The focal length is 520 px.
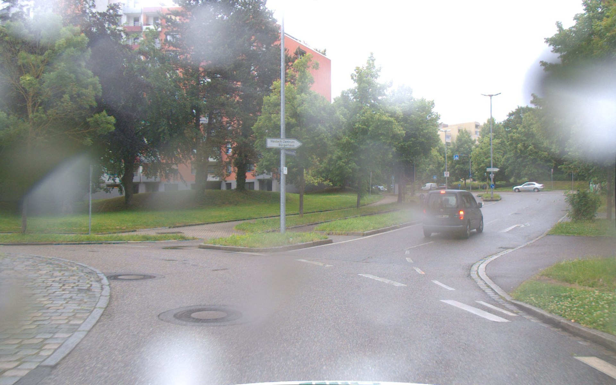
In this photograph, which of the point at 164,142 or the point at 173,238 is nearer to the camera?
the point at 173,238

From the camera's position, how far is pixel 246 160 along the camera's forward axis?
48711 mm

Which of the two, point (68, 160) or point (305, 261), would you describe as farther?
point (68, 160)

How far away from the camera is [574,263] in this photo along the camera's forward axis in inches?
439

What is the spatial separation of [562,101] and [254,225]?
16227 mm

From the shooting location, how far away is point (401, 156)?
46526 millimetres

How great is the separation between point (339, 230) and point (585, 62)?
13984 mm

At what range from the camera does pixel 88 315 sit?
6210 millimetres

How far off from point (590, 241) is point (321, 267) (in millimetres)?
11100

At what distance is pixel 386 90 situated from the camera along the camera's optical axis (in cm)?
4065

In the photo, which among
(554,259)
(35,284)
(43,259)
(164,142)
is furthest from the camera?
(164,142)

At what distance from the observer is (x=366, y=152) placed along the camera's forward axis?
38.6 metres

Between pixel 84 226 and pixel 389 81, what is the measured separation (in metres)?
24.6

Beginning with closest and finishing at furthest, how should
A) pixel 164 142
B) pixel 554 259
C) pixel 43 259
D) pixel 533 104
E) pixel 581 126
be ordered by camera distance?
pixel 43 259 < pixel 554 259 < pixel 581 126 < pixel 533 104 < pixel 164 142

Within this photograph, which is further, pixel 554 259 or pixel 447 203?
pixel 447 203

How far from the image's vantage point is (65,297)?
23.7ft

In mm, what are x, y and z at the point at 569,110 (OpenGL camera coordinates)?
(11436, 3361, -23115)

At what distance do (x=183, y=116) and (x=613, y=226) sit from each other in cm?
2971

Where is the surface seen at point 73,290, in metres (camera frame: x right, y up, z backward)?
(-3.55, -1.43, -7.66)

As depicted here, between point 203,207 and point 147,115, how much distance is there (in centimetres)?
824

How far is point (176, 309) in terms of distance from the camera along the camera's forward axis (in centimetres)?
674

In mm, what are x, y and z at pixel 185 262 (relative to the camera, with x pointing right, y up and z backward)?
(-2969, -1631, -12062)

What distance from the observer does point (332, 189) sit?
258ft
